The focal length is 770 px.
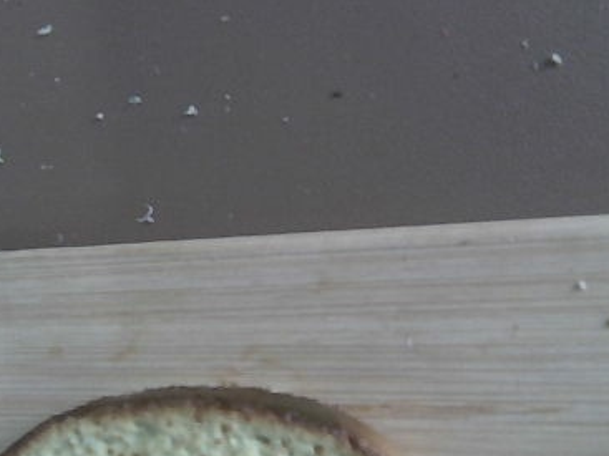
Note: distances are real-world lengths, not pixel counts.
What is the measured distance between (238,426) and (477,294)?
57mm

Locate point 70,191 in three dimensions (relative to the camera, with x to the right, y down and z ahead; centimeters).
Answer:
(-6.2, -1.0, 20.2)

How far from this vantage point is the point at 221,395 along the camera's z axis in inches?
6.26

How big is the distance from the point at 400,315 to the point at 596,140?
0.06m

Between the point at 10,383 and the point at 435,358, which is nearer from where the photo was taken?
the point at 435,358

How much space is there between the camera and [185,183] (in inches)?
7.69

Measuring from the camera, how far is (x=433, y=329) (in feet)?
0.54

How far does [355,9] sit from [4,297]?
0.11 metres

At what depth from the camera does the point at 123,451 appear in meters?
0.16

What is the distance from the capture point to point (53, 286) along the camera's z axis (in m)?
0.18

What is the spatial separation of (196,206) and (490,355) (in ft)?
0.26

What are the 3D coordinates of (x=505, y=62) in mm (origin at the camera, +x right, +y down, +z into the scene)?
(45, -37, 180)

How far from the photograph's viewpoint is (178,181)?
0.20m

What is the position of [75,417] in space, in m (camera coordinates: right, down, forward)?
(-0.049, 0.041, 0.161)

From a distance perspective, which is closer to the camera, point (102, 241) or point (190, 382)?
point (190, 382)

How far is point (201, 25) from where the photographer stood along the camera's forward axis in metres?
0.20

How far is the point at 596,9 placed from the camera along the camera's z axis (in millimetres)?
176

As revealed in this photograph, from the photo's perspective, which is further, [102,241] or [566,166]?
[102,241]

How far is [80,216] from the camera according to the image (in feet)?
0.66

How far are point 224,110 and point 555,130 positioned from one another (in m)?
0.08

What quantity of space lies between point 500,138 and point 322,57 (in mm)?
46
